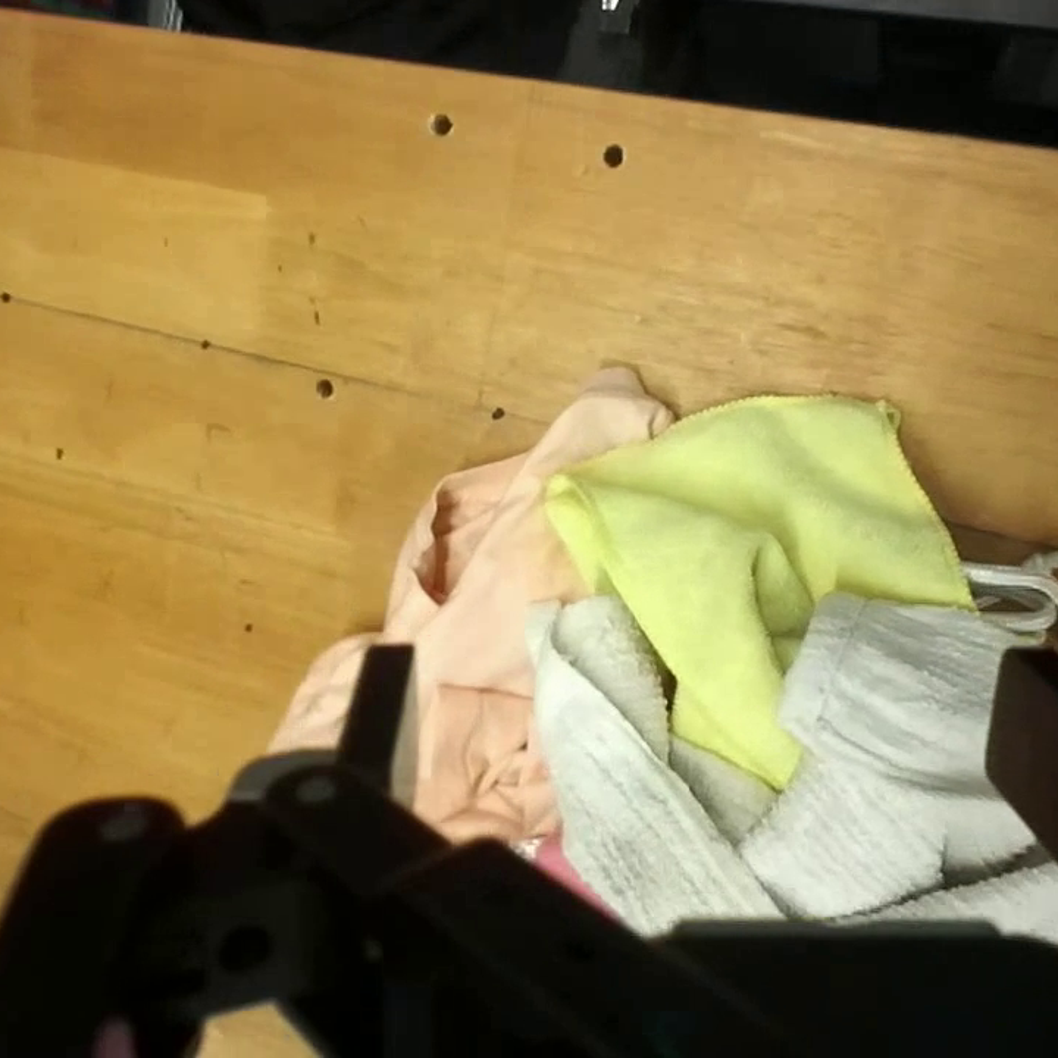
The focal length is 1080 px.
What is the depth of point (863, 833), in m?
0.36
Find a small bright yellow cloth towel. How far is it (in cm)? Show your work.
Position in the image: (753, 512)
Edges: (650, 641), (920, 488)
Apparent size = sqrt((920 - 650)^2 + (641 - 488)^2) = 310 px
True size ≈ 11.8 cm
Depth = focal length * true size / apparent size = 1080 * 11.8 / 310 = 41.1 cm
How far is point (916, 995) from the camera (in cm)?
8.8
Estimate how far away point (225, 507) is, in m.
0.56
